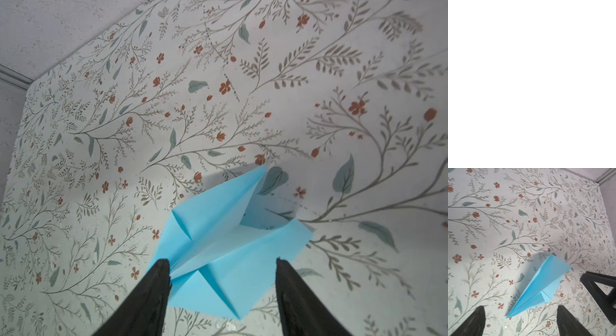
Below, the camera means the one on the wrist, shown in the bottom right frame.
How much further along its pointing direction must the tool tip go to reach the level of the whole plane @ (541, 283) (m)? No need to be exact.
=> Approximately 0.13 m.
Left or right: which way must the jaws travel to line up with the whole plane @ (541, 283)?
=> Easy: right.
